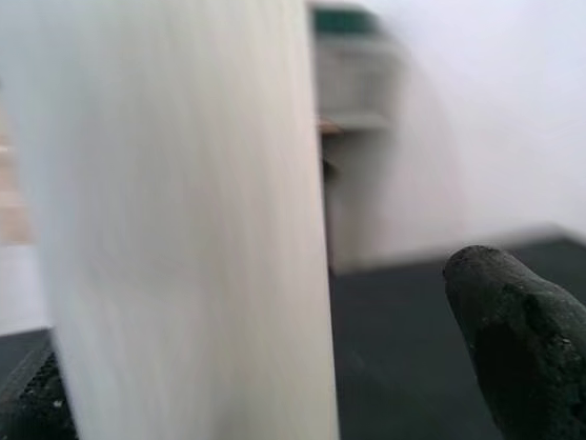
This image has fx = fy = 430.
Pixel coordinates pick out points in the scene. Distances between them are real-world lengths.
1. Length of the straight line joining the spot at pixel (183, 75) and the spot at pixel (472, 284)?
about 67 millimeters
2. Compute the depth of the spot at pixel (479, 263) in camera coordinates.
about 86 millimeters
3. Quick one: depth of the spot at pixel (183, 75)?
about 45 millimeters
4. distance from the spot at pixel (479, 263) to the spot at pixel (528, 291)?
about 17 millimeters
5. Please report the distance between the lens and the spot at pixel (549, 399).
about 65 millimeters
